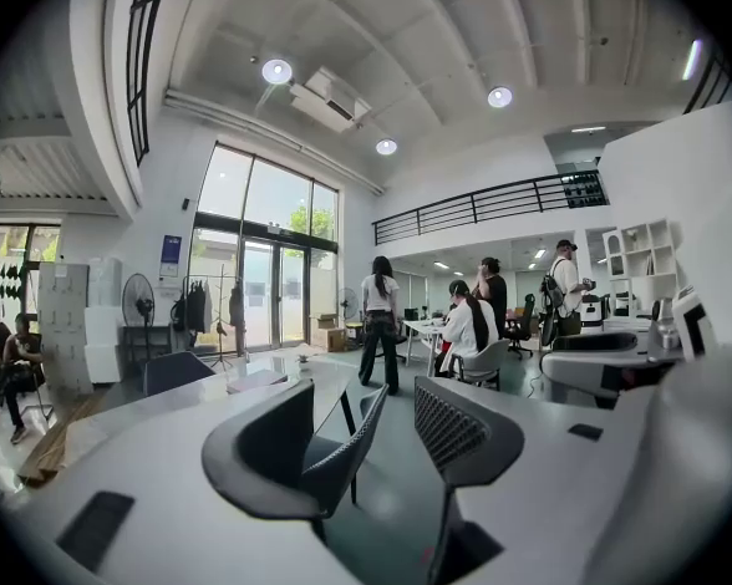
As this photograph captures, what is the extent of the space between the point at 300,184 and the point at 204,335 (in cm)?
425.6

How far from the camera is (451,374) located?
63.82 inches

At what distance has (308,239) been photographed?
15.056 feet

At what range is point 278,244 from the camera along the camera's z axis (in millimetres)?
4037

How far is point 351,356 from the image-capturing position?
366.4 cm

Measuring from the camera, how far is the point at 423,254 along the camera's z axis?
539.0cm

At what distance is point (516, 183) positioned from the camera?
3273 mm

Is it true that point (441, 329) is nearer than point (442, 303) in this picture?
Yes

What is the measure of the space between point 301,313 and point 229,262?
1.994 meters

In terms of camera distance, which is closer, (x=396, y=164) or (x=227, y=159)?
(x=227, y=159)

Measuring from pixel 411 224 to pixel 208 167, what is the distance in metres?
5.225

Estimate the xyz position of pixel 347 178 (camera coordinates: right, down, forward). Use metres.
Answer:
(-0.561, -3.575, 5.335)

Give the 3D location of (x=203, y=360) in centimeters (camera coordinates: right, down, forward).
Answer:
(-296.1, 125.7, 270.1)

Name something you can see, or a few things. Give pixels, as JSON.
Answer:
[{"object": "chair", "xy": [344, 449]}]

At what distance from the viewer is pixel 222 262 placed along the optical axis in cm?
312.0

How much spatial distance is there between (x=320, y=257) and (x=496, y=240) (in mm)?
4371

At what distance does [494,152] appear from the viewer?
352.6 cm

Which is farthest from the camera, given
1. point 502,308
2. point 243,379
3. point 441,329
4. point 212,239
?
point 212,239
